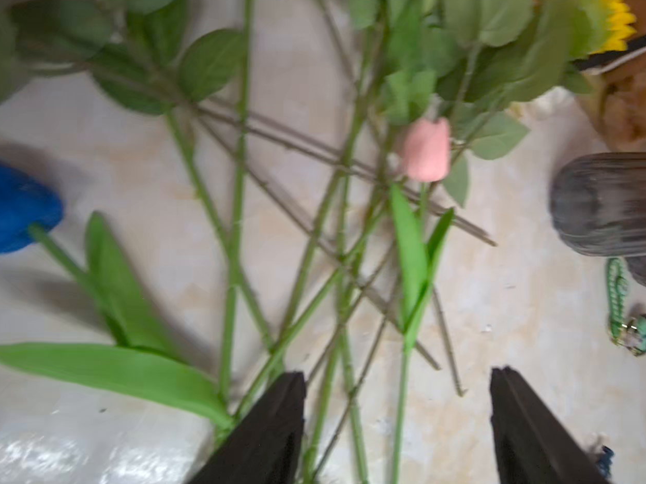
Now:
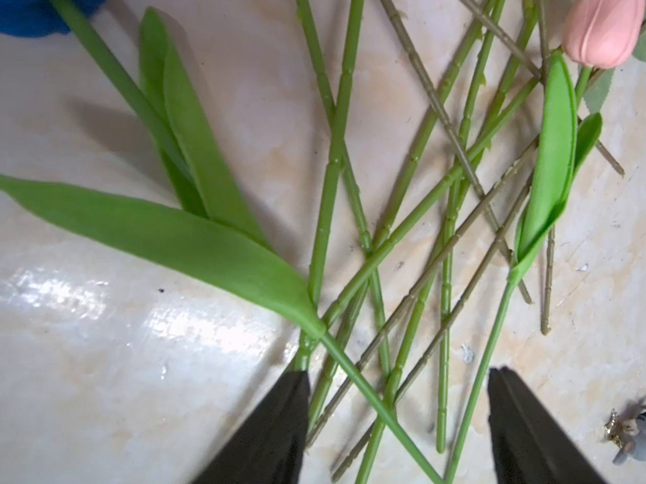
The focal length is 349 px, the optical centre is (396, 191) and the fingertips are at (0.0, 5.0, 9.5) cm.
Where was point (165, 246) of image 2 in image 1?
[103, 373]
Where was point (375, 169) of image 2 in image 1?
[273, 285]
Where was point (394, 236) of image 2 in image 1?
[292, 331]
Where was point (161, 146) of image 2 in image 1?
[99, 301]
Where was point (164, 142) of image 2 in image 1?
[99, 299]
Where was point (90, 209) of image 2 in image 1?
[49, 356]
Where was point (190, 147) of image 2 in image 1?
[119, 298]
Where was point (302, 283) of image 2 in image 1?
[214, 386]
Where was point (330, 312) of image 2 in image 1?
[241, 406]
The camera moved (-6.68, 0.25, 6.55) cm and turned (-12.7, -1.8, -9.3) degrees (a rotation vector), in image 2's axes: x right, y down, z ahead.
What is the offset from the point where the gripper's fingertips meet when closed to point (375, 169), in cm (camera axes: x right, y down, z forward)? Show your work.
In image 1: (273, 285)
Lens distortion: small
Without the rotation = (273, 285) rotated by (12.7, 1.8, 9.3) degrees = (282, 186)
Disparity in x = 282 - 375 = -93 px
Pixels from centre = 282 - 396 = -114 px
Depth = (focal length × move right - pixels from centre × move ahead) / disparity = (349 × (-6.68) - (-114) × 6.55) / (-93) = (-2331.32 - (-746.7)) / (-93) = -1584.62 / (-93) = 17.0 cm
Right of the camera = (x - centre x) × depth / focal length = (375 - 396) × 17.0 / 349 = -1.0 cm
Down from the camera = (y - centre y) × depth / focal length = (169 - 191) × 17.0 / 349 = -1.1 cm
Offset = (right, down, depth) - fingertips = (-1.0, -1.1, 17.0) - (0.0, 5.0, 9.5) = (-1.0, -6.1, 7.5) cm
Between the fingers? no
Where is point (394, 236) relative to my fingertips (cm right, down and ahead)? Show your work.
In image 1: (292, 331)
Lens distortion: small
Without the rotation = (292, 331) rotated by (12.7, 1.8, 9.3) degrees = (295, 231)
Disparity in x = 295 - 394 = -99 px
Pixels from centre = 295 - 396 = -101 px
Depth = (focal length × move right - pixels from centre × move ahead) / disparity = (349 × (-6.68) - (-101) × 6.55) / (-99) = (-2331.32 - (-661.55)) / (-99) = -1669.77 / (-99) = 16.9 cm
Right of the camera ≈ -0.1 cm
Down from the camera ≈ 2.0 cm
Offset = (right, down, depth) - fingertips = (-0.1, 2.0, 16.9) - (0.0, 5.0, 9.5) = (-0.1, -3.0, 7.4) cm
Between the fingers? no
